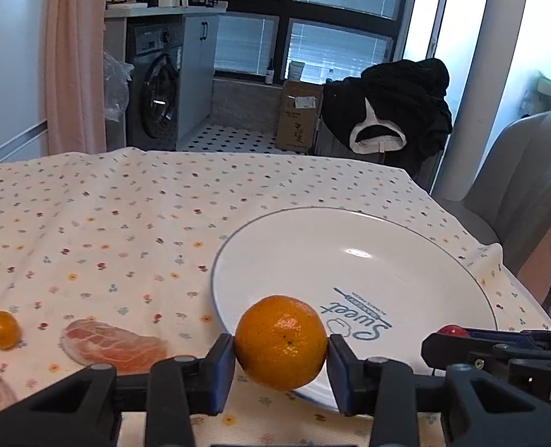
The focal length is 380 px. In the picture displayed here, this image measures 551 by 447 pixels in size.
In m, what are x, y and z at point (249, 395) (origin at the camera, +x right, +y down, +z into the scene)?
(-0.015, 0.098, 0.202)

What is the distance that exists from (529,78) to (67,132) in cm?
152.0

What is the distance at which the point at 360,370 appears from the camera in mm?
106

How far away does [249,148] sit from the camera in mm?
2456

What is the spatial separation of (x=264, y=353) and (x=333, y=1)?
274.6 cm

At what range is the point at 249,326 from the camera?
140 mm

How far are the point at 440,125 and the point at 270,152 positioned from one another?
145.4 cm

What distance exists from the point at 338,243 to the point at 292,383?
19.9 centimetres

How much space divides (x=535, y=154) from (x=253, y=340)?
3.669 ft

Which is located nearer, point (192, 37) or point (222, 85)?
point (192, 37)

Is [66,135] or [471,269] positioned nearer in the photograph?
[471,269]

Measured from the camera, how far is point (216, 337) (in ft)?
0.796

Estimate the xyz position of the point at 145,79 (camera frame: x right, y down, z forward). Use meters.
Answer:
(-0.583, -0.657, 1.564)

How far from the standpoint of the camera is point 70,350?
20.1cm

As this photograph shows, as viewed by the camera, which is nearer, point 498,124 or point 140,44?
point 498,124

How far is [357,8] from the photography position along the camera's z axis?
232.4cm

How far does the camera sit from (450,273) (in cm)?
29.0

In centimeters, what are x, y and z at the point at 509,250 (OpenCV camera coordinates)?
(62.4, 6.1, 88.0)

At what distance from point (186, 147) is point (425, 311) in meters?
2.250

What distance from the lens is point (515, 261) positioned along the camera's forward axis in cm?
87.1

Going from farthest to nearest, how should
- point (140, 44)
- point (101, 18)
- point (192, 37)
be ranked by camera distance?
1. point (192, 37)
2. point (140, 44)
3. point (101, 18)

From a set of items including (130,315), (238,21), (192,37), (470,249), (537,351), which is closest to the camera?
(537,351)

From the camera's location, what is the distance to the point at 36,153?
3.219ft
